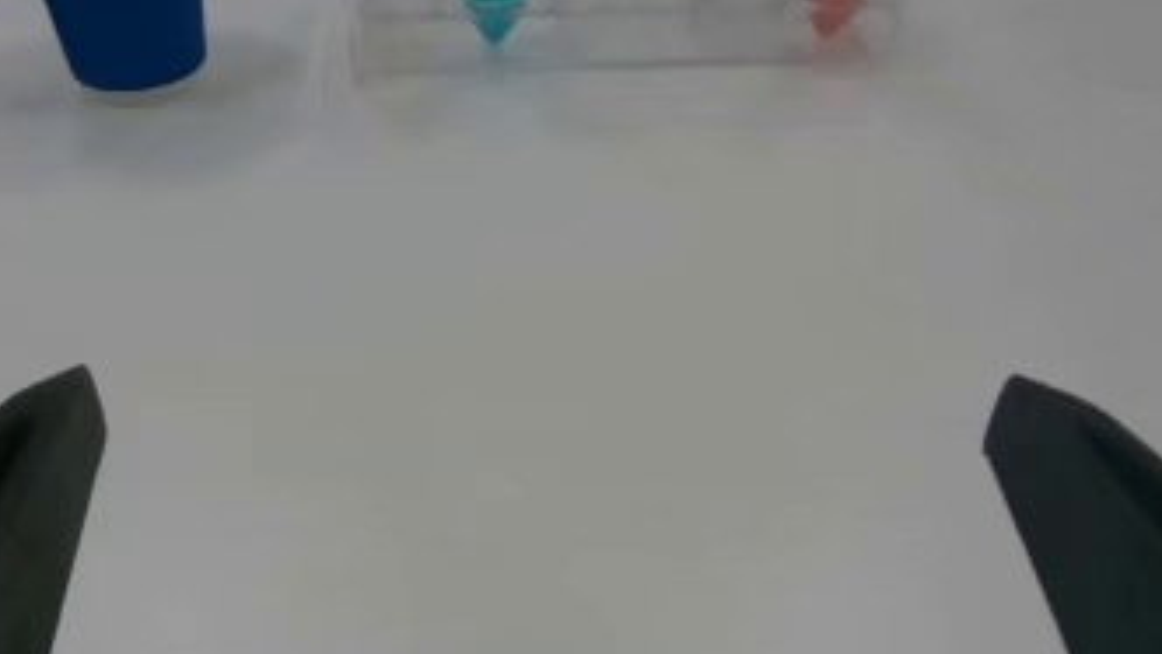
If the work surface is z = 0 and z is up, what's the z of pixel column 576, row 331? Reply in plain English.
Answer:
Measured up from the work surface, pixel column 576, row 331 is at 0.0 inches.
